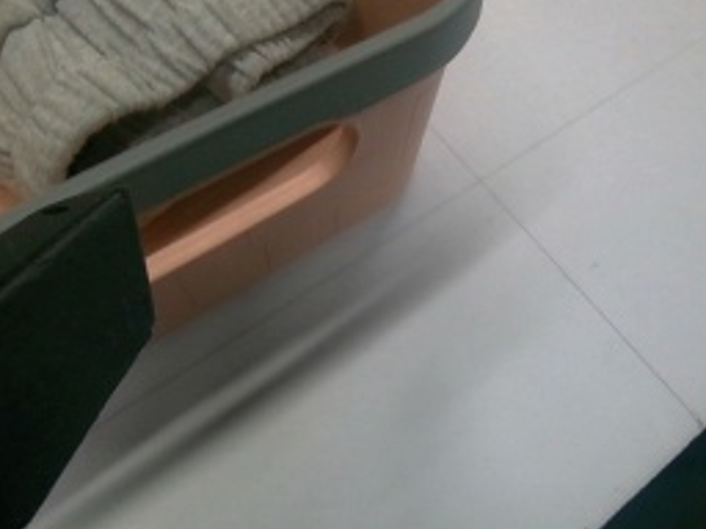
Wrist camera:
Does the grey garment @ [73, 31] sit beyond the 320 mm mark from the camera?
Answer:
no
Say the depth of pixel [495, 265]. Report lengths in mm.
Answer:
198
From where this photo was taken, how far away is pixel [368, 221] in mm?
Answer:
205
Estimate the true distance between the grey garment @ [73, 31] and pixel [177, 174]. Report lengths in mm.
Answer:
84
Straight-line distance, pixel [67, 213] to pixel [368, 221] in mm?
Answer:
132
